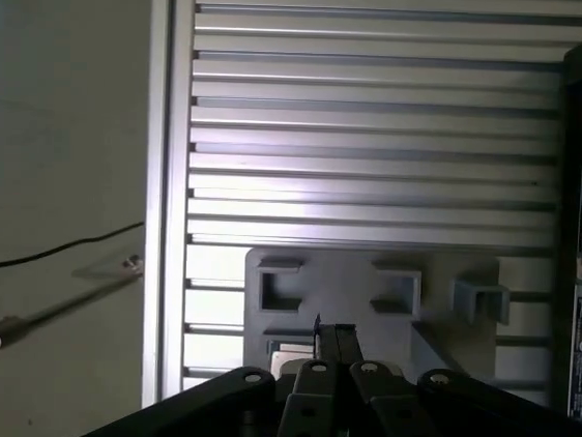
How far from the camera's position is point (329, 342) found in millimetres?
148

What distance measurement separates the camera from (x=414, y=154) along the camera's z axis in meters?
0.348

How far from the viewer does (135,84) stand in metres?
1.196

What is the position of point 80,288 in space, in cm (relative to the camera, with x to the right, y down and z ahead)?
(-62.2, 20.7, 122.3)

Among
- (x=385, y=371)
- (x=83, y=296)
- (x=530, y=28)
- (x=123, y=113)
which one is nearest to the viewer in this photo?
(x=385, y=371)

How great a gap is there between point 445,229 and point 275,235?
14.7cm

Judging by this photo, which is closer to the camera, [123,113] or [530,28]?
[530,28]

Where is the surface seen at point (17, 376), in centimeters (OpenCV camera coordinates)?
(-82.5, 47.6, 124.8)

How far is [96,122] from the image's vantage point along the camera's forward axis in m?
1.206

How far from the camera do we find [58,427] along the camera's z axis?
125.2 cm

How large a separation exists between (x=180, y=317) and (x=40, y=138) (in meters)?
1.116

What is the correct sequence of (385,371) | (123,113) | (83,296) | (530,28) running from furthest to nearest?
(123,113), (83,296), (530,28), (385,371)

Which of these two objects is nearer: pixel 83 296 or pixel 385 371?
pixel 385 371

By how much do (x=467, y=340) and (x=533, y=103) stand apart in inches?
8.30

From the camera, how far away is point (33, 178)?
1224 mm

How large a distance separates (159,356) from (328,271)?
0.169m

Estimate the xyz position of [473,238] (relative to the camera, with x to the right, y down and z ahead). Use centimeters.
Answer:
(15.8, 1.7, 34.8)

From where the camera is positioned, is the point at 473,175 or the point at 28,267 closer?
the point at 473,175

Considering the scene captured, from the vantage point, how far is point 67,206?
4.000 ft

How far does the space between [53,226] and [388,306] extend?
3.886 feet

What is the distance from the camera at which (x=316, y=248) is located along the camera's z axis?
35.4 cm

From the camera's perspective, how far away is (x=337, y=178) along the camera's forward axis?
352 millimetres

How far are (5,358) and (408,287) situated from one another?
4.514 feet
